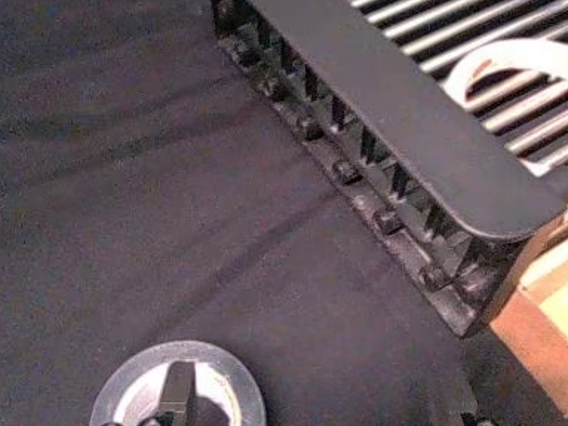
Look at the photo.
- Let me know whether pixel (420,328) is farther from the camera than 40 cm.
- No
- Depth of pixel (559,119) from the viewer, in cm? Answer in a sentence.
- Along the camera's viewing axis, pixel (559,119) is 27.2 cm out.
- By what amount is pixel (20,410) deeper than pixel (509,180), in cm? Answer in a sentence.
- Relative to pixel (509,180), pixel (20,410) is further back by 5.8 cm.
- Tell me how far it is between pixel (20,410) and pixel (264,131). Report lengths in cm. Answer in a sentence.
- Pixel (20,410) and pixel (264,131) are 16.6 cm apart.
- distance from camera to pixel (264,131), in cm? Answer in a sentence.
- The camera sees pixel (264,131) at a depth of 30.0 cm.
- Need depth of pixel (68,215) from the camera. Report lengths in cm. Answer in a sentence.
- The range from the camera to pixel (68,215) is 27.5 cm.
